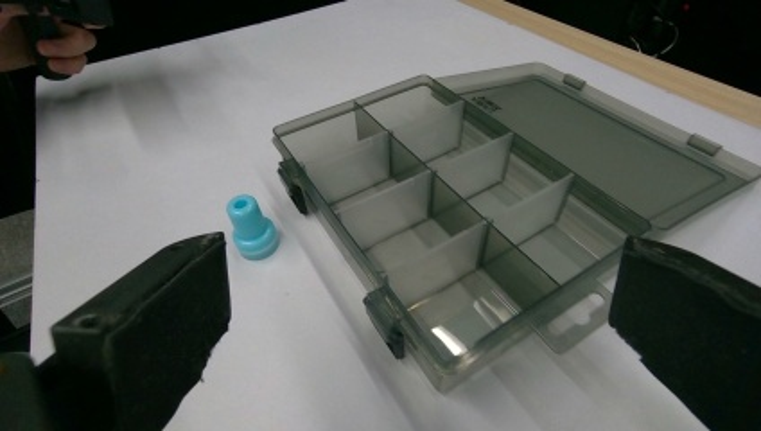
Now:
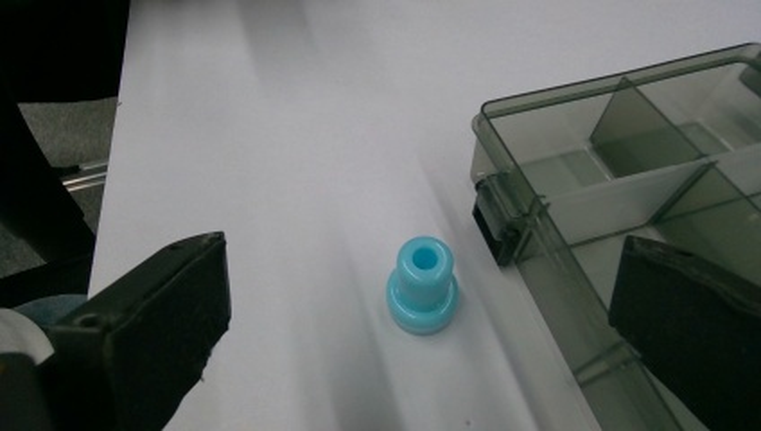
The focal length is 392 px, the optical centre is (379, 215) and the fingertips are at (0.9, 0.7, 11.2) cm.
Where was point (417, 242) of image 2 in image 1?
[237, 198]
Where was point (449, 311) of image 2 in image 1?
[271, 239]
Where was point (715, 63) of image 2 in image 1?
[407, 88]
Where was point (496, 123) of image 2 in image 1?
[284, 139]
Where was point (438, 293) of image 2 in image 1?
[257, 225]
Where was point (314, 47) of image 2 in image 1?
[180, 117]
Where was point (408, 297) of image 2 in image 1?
[239, 230]
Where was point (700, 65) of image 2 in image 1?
[399, 90]
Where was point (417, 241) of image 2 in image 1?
[237, 198]
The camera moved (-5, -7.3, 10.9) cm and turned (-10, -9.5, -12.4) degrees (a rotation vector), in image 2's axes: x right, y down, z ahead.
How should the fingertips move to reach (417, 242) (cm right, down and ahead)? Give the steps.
Match in image 1: (237, 198)
Lens distortion: small
Without the rotation = (237, 198) rotated by (10, 9.5, 12.4) degrees = (318, 108)
Parallax in y = 108 − 242 = -134 px
Pixels from centre = 108 − 215 = -107 px
Depth = (focal length × move down − pixels from centre × move ahead) / parallax = (392 × (-7.3) − (-107) × 10.9) / (-134) = (-2861.6 − (-1166.3)) / (-134) = -1695.3 / (-134) = 12.7 cm
Right of the camera = (x − centre x) × depth / focal length = (417 − 379) × 12.7 / 392 = 1.2 cm
Down from the camera = (y − centre y) × depth / focal length = (242 − 215) × 12.7 / 392 = 0.9 cm
From the fingertips = (right, down, depth) − fingertips = (1.2, 0.9, 12.7) − (0.9, 0.7, 11.2) = (0.3, 0.2, 1.5) cm
Is that point where the fingertips would close? maybe
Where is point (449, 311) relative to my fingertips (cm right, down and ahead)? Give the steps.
Match in image 1: (271, 239)
Lens distortion: small
Without the rotation = (271, 239) rotated by (10, 9.5, 12.4) degrees = (342, 155)
Parallax in y = 155 − 311 = -156 px
Pixels from centre = 155 − 215 = -60 px
Depth = (focal length × move down − pixels from centre × move ahead) / parallax = (392 × (-7.3) − (-60) × 10.9) / (-156) = (-2861.6 − (-654)) / (-156) = -2207.6 / (-156) = 14.2 cm
Right of the camera = (x − centre x) × depth / focal length = (449 − 379) × 14.2 / 392 = 2.5 cm
Down from the camera = (y − centre y) × depth / focal length = (311 − 215) × 14.2 / 392 = 3.5 cm
From the fingertips = (right, down, depth) − fingertips = (2.5, 3.5, 14.2) − (0.9, 0.7, 11.2) = (1.6, 2.8, 3.0) cm
Is that point where the fingertips would close? no
